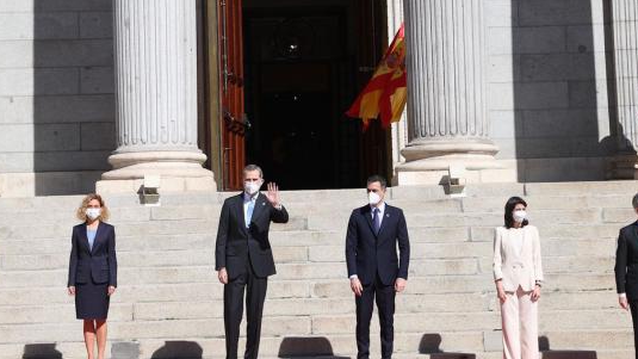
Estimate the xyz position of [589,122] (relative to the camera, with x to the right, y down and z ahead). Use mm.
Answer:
(5301, -1121, 25935)

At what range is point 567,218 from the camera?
1886 cm

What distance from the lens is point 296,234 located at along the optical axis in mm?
18502

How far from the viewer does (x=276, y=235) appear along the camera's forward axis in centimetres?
1848

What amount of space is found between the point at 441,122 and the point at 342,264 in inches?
182

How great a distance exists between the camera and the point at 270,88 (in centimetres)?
3916

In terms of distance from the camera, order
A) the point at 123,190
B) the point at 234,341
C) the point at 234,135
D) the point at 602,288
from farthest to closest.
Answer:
1. the point at 234,135
2. the point at 123,190
3. the point at 602,288
4. the point at 234,341

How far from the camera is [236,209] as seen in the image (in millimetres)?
14406

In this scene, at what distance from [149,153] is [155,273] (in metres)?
4.20

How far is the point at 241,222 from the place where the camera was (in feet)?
47.1

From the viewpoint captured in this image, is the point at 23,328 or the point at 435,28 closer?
the point at 23,328

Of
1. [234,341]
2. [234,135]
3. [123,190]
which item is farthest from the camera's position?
[234,135]

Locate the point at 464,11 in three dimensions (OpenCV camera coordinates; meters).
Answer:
(2.35, -2.72, 21.36)

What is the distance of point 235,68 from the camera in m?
25.5

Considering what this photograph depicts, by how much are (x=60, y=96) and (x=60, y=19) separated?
1.50m

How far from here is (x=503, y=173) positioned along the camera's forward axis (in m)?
21.2

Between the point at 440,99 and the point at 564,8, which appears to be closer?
the point at 440,99

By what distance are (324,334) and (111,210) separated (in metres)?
5.41

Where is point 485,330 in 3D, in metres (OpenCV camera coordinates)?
(1.96, 1.78, 15.57)

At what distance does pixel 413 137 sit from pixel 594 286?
588cm

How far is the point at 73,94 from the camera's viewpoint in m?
25.7

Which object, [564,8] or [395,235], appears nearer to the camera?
[395,235]

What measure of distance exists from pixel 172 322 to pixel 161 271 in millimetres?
1741
